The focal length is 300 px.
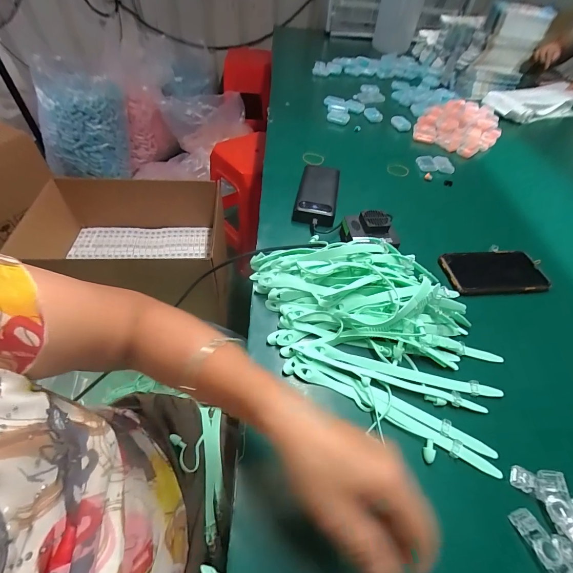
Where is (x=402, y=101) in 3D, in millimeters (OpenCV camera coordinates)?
(334, -533, 854)

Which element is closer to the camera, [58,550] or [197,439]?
[58,550]

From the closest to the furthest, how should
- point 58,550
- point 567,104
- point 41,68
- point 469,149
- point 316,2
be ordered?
point 58,550 → point 469,149 → point 567,104 → point 316,2 → point 41,68

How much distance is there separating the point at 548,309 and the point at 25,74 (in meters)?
2.605

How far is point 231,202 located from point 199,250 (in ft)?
1.425

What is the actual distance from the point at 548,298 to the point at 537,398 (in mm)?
173

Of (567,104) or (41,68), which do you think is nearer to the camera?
(567,104)

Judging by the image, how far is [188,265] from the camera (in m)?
0.757

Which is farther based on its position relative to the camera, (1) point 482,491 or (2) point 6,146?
(2) point 6,146

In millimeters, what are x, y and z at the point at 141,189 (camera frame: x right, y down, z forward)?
(-480, -321, 978)

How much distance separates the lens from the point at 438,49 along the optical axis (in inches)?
40.41

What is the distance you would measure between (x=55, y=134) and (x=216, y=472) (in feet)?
6.308

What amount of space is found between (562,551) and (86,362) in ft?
1.493

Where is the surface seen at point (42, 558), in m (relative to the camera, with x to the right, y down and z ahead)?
(-0.147, 0.164, 0.178)

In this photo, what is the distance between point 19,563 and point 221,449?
10.31 inches

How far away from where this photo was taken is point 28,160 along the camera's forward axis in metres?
1.297

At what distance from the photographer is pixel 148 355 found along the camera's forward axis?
267 mm

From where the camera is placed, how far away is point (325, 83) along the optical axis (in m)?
0.958

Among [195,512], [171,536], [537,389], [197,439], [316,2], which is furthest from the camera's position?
[316,2]

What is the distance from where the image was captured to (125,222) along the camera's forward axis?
108.6 cm

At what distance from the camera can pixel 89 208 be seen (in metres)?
1.045

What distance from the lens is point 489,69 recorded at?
2.888ft

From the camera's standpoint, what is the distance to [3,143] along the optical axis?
1323mm
